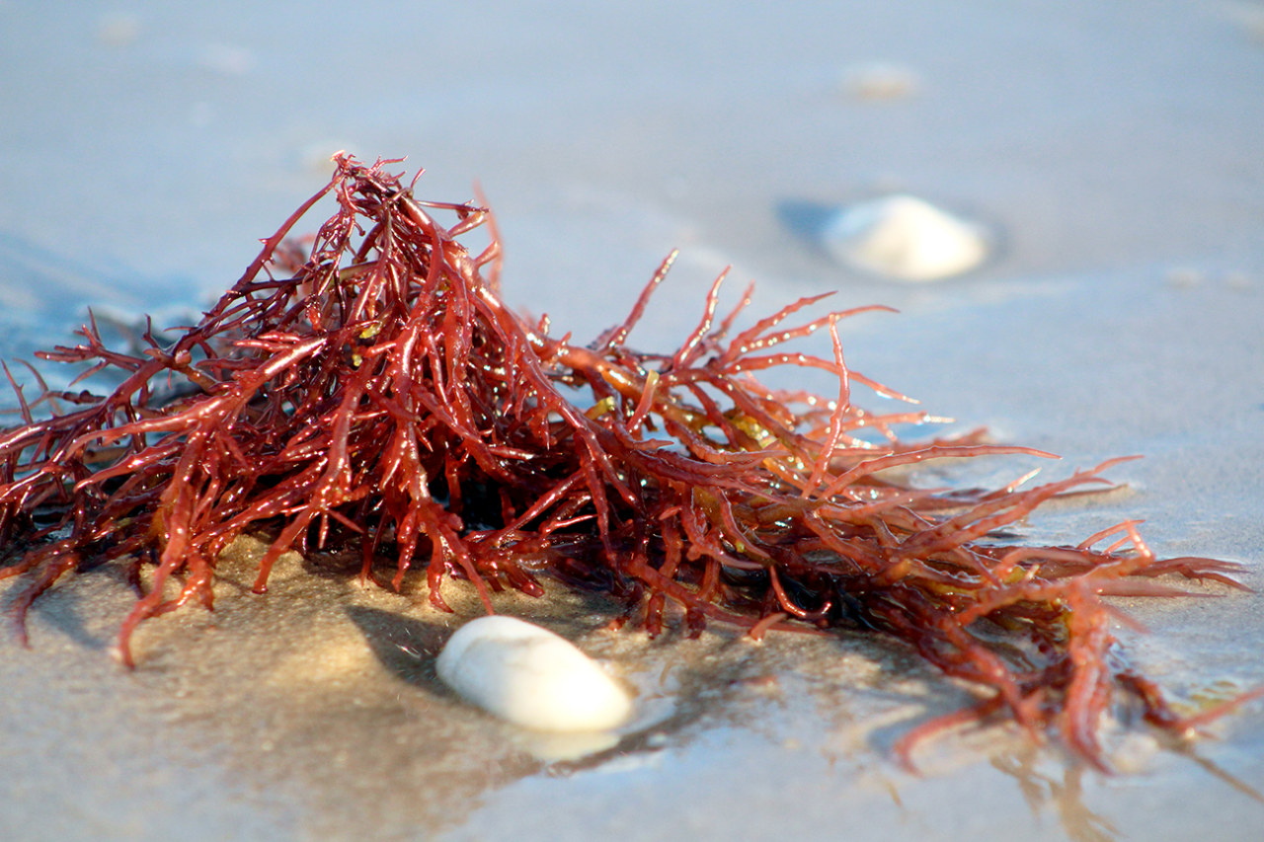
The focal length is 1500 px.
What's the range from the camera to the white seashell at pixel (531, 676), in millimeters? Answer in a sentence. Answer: The z-distance from the camera to the white seashell at pixel (531, 676) is 213 millimeters.
